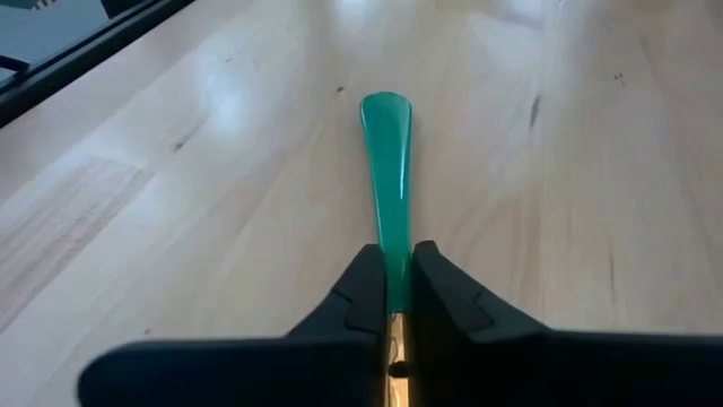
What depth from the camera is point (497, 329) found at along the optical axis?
60 millimetres

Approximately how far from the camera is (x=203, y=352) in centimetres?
3.5

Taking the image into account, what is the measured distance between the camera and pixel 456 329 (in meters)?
0.063

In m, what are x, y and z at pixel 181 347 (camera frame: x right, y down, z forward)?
(-0.017, 0.014, 0.035)

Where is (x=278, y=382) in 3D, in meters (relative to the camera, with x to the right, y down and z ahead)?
(-0.008, 0.017, 0.035)

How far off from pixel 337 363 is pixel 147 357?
0.058 ft

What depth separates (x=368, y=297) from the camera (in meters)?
0.072

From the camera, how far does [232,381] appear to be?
0.114 feet

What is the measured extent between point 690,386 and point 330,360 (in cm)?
3.5

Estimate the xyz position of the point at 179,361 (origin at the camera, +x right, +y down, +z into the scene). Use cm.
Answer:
(-1.7, 1.5, 3.4)

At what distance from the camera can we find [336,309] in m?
0.067

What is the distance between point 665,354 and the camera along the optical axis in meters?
0.035

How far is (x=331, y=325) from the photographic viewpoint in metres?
0.061

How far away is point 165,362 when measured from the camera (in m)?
0.034
